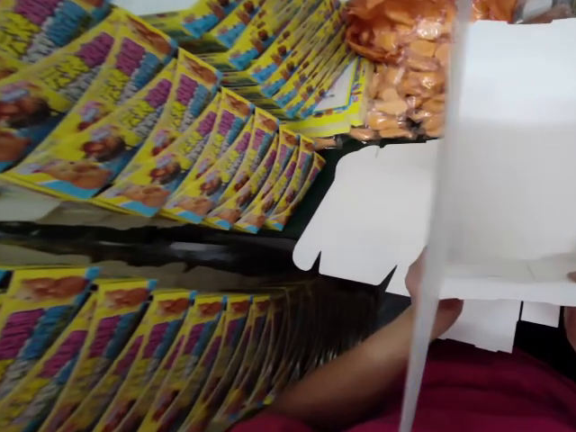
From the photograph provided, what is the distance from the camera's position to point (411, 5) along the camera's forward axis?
461mm

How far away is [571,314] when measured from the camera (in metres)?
0.192

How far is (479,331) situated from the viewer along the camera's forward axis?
1.046ft

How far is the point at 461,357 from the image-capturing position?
33.5cm

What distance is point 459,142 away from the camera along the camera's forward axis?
0.255 m
